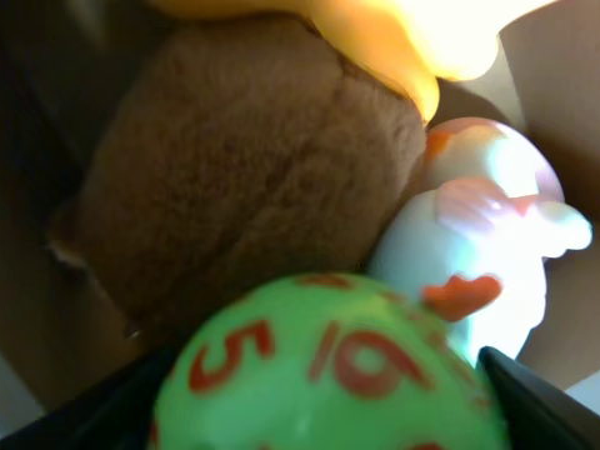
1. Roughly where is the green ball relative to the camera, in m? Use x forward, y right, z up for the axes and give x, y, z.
[0.064, 0.000, -0.023]
